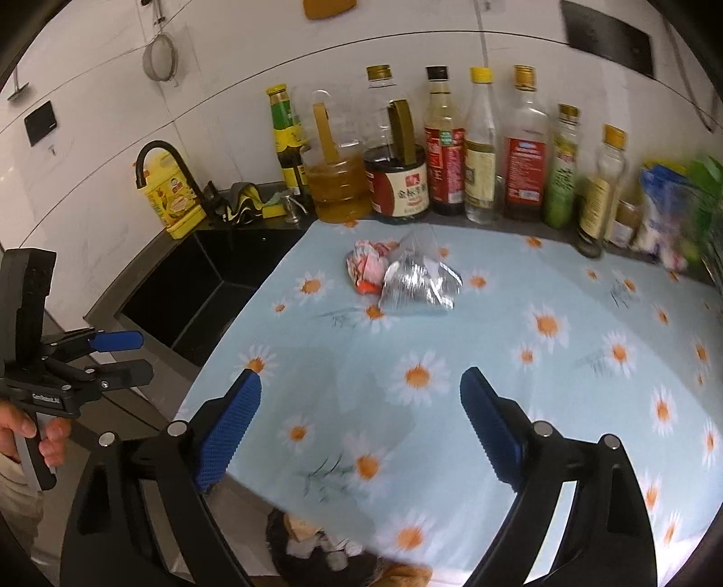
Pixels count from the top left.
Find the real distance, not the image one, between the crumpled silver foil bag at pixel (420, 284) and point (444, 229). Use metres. Around 0.182 metres.
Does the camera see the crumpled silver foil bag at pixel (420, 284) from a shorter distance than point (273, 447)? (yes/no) No.
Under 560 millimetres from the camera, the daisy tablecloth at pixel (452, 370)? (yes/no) Yes.
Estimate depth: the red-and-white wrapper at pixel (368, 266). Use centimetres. Around 33.3 centimetres.
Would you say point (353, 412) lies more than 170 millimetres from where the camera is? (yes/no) Yes.
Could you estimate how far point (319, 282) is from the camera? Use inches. Around 15.7 inches.
